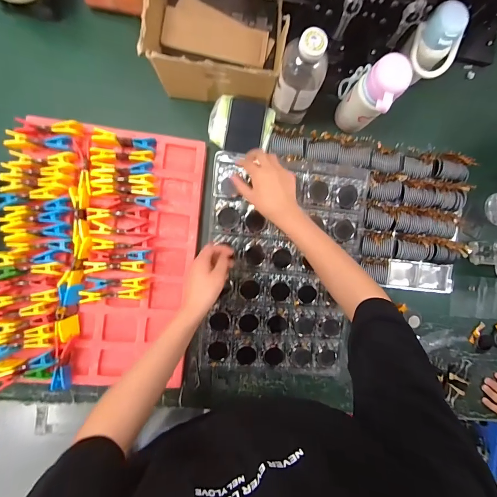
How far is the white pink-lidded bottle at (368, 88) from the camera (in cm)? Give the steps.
Edges: (337, 127), (409, 61)
Physical size ≈ 18.3 cm
Apparent size = √((409 − 337)² + (127 − 61)²) = 98 px
Focal length ≈ 330 px
Depth = focal length × physical size / apparent size = 330 × 18.3 / 98 = 61.6 cm
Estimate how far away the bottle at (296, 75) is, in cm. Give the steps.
Edges: (314, 26), (288, 123)
Physical size ≈ 18.6 cm
Apparent size = √((314 − 288)² + (123 − 26)²) = 100 px
Depth = focal length × physical size / apparent size = 330 × 18.6 / 100 = 61.4 cm
